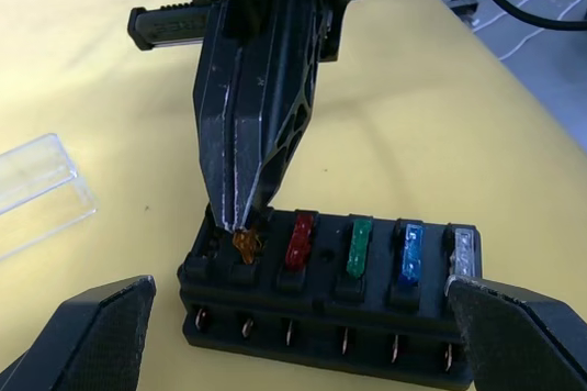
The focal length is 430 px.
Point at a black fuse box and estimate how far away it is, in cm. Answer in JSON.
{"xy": [372, 324], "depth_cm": 12.3}
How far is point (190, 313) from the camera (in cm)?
14.5
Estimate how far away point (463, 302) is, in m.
0.09
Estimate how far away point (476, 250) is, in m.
0.12
